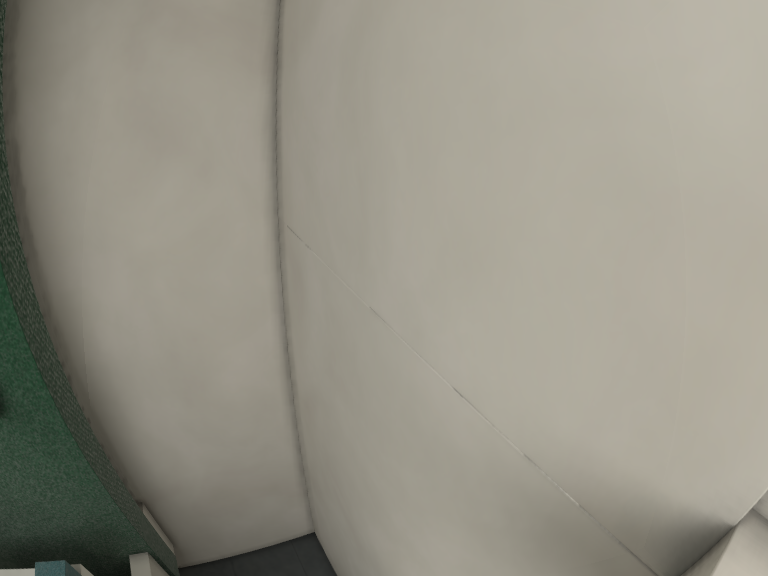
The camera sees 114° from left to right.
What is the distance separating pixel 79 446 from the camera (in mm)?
638

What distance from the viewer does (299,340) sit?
2.995ft

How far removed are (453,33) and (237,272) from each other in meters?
0.780

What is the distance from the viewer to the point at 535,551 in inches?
11.03

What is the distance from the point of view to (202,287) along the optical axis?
2.859ft

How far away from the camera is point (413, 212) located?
37.8cm

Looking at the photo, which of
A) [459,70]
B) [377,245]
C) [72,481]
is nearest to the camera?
[459,70]

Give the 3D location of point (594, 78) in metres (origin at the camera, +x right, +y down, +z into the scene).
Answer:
(0.123, -0.122, 0.178)

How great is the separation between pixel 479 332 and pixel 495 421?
8.2 cm

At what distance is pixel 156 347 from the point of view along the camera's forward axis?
2.834 ft

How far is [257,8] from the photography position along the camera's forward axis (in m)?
0.660

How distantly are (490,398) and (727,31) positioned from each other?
0.316 meters

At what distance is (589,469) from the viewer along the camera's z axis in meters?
0.226

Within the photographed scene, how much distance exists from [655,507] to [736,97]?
23.9 centimetres

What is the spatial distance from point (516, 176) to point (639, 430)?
0.619 ft

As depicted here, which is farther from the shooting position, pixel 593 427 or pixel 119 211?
pixel 119 211

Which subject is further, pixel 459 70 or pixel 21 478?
pixel 21 478

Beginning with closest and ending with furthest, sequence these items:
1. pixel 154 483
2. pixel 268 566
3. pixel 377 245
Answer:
pixel 377 245 → pixel 154 483 → pixel 268 566

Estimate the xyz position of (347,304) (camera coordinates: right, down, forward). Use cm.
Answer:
(-5.5, 2.5, 58.1)

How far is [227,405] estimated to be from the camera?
103.8 cm

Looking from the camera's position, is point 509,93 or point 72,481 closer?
point 509,93

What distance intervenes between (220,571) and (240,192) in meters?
1.573

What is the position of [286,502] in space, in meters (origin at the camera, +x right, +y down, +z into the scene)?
(-0.390, 0.859, 1.341)
